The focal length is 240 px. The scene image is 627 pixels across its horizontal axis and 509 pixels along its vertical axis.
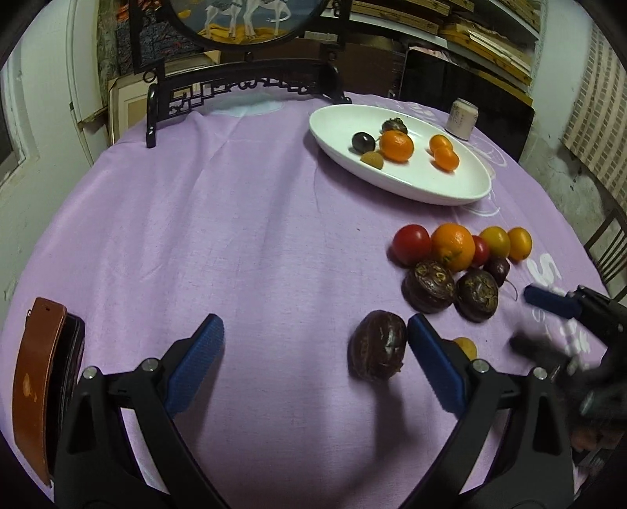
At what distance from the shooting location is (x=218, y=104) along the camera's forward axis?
397 mm

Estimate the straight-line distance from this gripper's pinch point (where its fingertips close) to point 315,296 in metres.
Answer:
0.025

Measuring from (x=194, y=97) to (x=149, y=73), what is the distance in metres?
0.106

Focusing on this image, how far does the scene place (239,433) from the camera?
0.310ft

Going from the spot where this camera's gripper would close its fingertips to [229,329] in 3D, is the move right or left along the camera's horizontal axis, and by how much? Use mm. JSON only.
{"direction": "left", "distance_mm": 50}

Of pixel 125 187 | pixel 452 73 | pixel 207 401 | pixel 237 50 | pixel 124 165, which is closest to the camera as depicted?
pixel 207 401

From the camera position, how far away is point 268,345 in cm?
13.1

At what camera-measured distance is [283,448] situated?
0.303 ft

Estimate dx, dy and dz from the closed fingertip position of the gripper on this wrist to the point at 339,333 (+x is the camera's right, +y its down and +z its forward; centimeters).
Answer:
(1.6, 1.7, 1.0)

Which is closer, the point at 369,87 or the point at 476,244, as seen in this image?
the point at 476,244

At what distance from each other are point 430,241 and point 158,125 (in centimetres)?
47.1

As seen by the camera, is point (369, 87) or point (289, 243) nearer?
point (289, 243)

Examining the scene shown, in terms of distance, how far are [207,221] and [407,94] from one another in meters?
1.148

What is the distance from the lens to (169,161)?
25.6 centimetres

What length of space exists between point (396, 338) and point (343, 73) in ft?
3.890

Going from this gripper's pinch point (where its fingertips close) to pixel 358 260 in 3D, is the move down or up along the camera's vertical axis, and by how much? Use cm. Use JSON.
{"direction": "up", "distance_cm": 2.5}

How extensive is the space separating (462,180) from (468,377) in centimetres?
30.1

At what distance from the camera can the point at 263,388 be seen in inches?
4.48

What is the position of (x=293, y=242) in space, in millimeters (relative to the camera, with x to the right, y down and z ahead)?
(-15, -5, 183)

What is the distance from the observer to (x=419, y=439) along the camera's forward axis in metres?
0.097

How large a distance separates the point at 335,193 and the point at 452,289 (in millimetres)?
138

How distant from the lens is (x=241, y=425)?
9.8cm

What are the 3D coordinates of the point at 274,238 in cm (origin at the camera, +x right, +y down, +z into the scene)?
(-3.0, -0.8, 18.4)

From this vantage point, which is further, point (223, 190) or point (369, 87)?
point (369, 87)

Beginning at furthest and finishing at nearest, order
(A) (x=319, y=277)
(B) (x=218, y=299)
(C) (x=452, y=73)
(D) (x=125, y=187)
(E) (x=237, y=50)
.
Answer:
(C) (x=452, y=73)
(E) (x=237, y=50)
(D) (x=125, y=187)
(A) (x=319, y=277)
(B) (x=218, y=299)

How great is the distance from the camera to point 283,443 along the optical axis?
0.310 feet

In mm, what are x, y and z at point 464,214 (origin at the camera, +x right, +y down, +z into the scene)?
(177, -40, 241)
